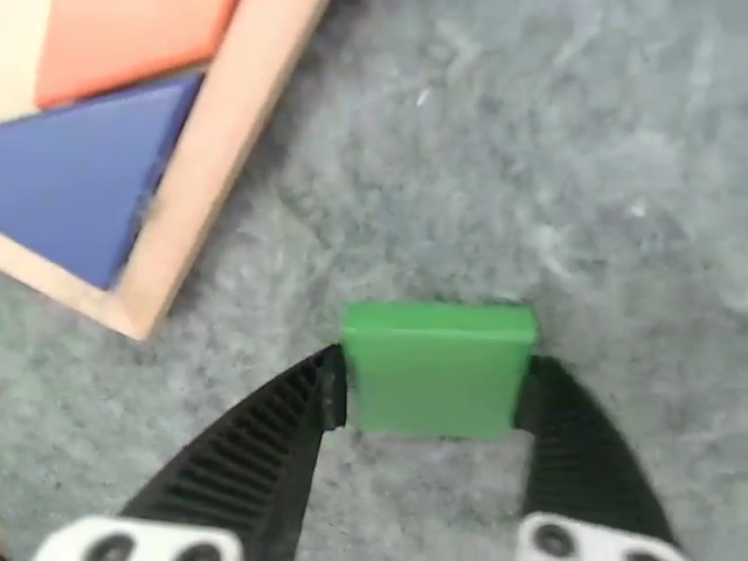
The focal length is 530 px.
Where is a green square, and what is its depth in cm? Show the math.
Location: (437, 368)
Opposite edges: (348, 366), (524, 372)
Size in the image = √((524 - 348)² + (372 - 366)²) = 176 px
Real size ≈ 3.9 cm
Distance from the camera = focal length · real size / size in the image = 530 · 3.9 / 176 = 11.7 cm
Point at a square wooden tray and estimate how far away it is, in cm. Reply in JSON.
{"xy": [269, 34], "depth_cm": 9.0}
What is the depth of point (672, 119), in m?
0.094
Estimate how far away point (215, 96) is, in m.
0.096
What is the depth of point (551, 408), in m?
0.104
